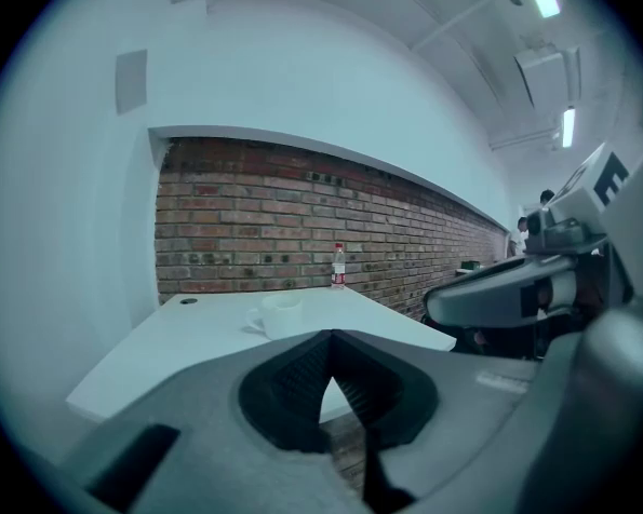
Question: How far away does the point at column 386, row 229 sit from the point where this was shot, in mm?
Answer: 946 millimetres

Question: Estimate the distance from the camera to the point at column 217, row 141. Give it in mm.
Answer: 564 millimetres

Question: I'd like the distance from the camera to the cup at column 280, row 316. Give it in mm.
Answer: 348 millimetres

